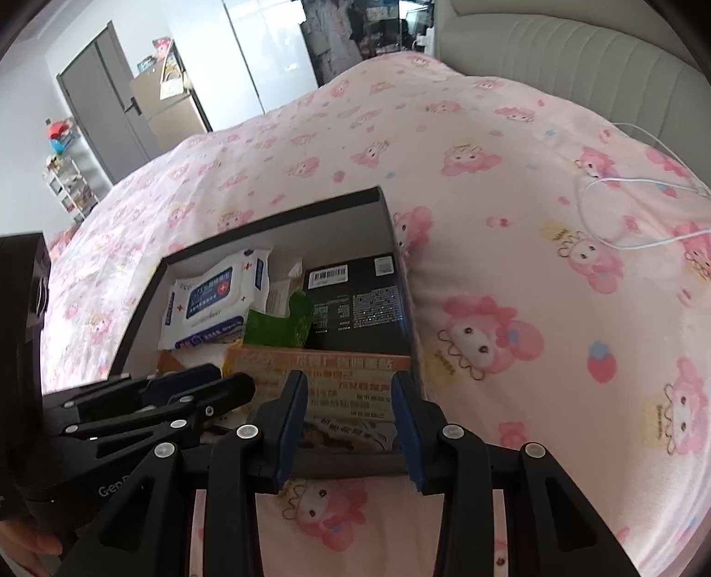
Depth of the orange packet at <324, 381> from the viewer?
15.5 cm.
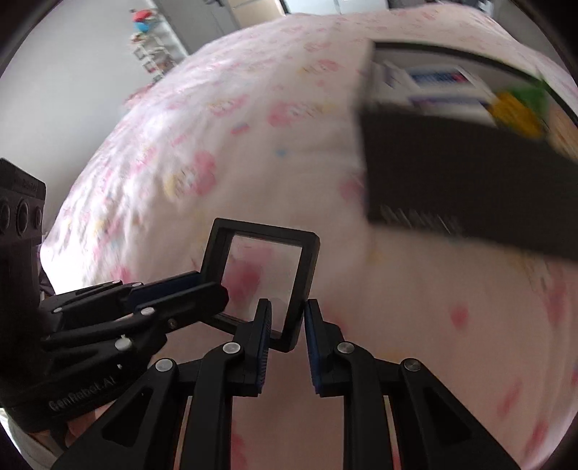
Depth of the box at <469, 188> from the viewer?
9.6 cm.
